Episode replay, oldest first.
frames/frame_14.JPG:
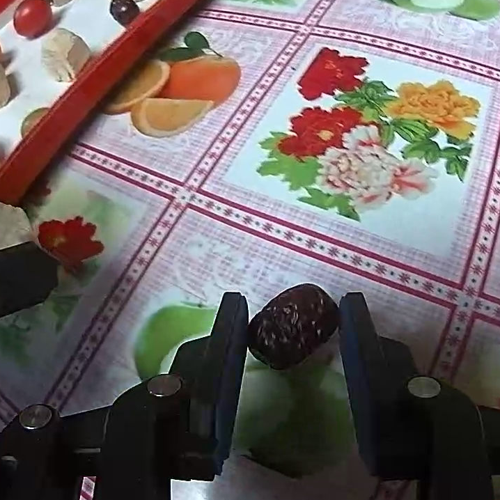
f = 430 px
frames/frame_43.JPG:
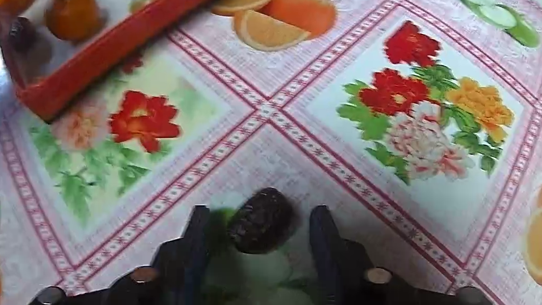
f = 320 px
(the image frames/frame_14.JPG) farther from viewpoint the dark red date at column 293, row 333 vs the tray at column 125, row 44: the tray
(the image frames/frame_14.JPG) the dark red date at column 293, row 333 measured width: 2.8 centimeters
